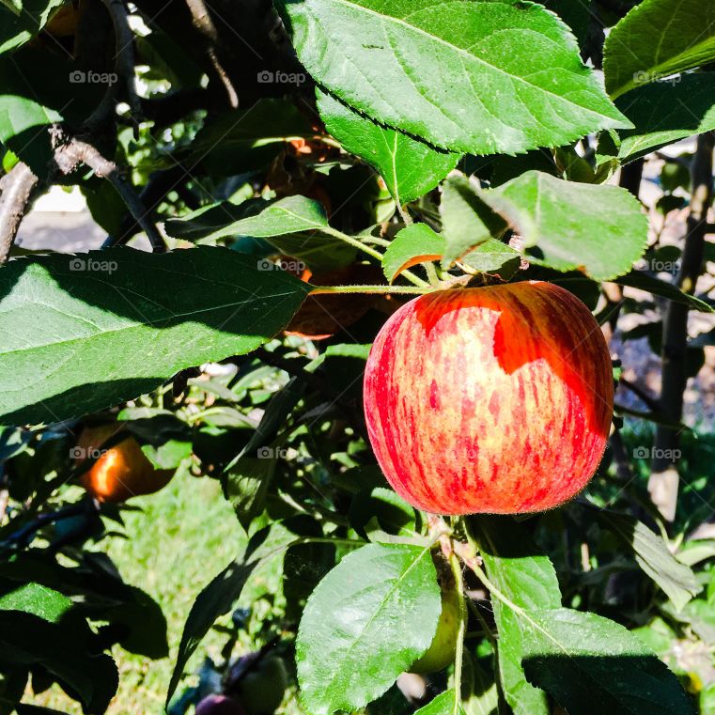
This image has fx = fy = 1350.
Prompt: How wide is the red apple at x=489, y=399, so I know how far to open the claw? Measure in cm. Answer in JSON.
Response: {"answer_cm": 7.3}

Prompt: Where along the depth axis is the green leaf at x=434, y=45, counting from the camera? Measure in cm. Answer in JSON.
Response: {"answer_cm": 34.7}

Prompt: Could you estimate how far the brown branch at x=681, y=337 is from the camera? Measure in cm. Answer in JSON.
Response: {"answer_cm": 86.7}

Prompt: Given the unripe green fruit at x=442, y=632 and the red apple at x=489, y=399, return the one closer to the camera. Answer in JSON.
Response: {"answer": "red apple"}

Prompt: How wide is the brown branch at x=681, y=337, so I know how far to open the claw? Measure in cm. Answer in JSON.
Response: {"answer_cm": 1.7}

